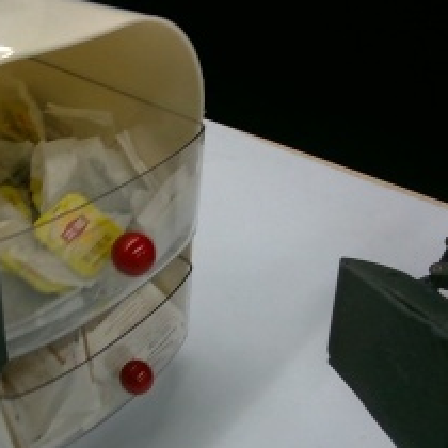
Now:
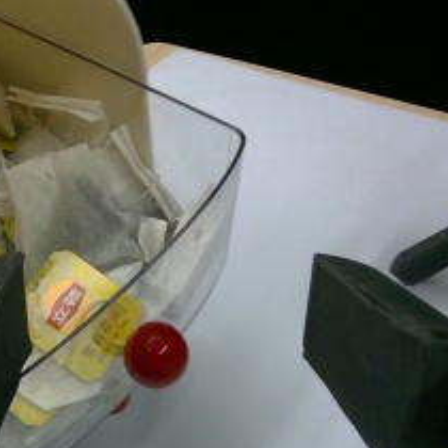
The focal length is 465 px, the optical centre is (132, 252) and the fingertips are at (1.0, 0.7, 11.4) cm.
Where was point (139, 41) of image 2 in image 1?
[199, 81]
